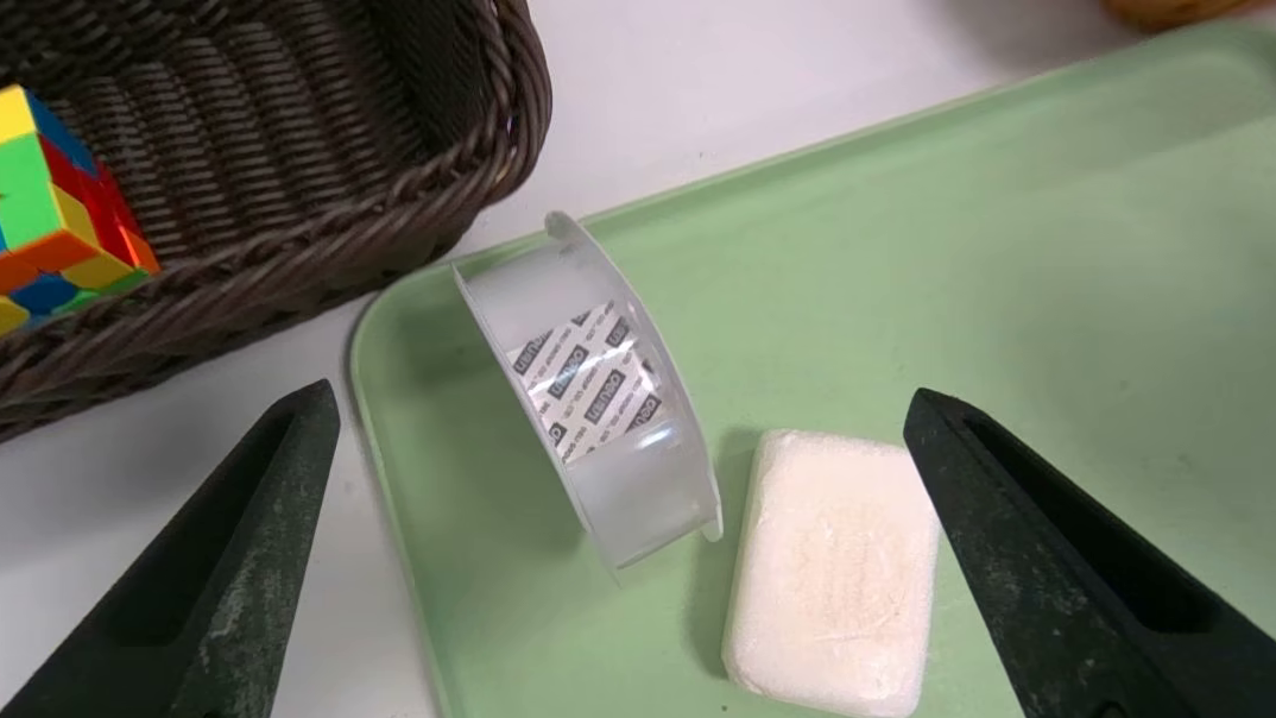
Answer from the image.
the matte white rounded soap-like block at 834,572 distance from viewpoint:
24 centimeters
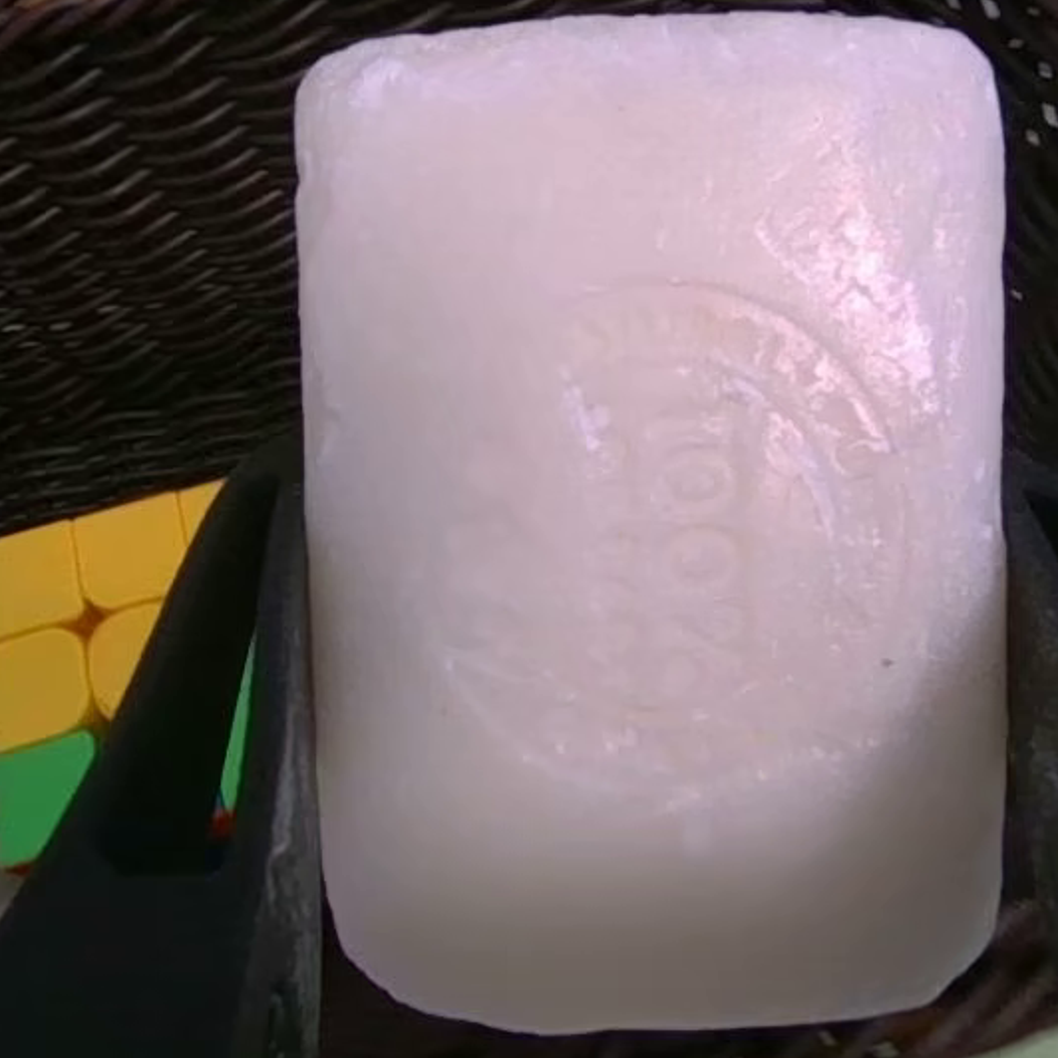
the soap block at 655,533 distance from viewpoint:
11 centimeters
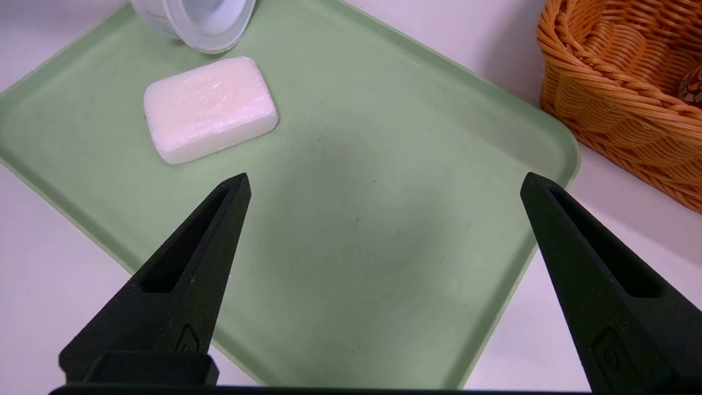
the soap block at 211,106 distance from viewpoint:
25 centimeters
